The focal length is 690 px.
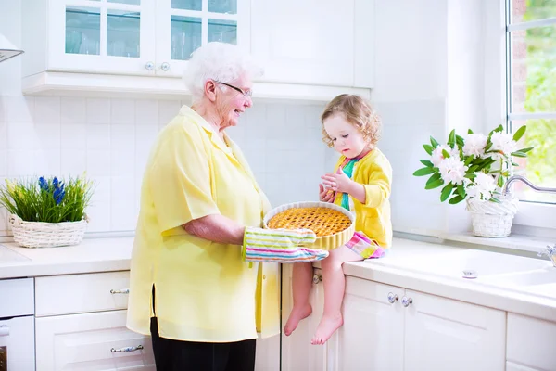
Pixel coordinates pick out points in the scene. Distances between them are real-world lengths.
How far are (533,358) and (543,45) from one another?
1344mm

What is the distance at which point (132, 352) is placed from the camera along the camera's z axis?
7.59 feet

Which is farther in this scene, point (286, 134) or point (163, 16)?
point (286, 134)

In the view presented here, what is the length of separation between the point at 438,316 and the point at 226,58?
0.93 meters

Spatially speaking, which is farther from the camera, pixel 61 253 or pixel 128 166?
pixel 128 166

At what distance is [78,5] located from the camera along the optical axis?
92.8 inches

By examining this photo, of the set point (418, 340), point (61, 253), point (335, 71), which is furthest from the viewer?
point (335, 71)

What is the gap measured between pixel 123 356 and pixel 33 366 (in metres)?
0.29

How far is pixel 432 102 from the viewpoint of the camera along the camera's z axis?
265 centimetres

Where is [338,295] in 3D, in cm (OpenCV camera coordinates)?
(19, 35, 217)

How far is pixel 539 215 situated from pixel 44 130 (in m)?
1.89

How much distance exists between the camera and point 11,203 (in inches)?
101

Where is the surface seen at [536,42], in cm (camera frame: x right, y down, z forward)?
(96, -53, 256)

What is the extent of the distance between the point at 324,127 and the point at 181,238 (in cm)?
69

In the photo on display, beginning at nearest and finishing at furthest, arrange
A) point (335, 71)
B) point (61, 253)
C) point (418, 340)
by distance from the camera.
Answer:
point (418, 340) → point (61, 253) → point (335, 71)

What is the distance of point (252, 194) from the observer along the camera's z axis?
2.01 meters

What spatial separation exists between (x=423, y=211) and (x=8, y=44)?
63.7 inches

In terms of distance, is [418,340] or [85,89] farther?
[85,89]

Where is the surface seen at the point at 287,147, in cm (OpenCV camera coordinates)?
(4, -17, 309)

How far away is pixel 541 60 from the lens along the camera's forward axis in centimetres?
254

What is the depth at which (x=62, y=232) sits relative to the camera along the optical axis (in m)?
2.49

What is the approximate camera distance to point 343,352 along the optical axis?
7.34 ft

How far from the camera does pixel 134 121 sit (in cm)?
280
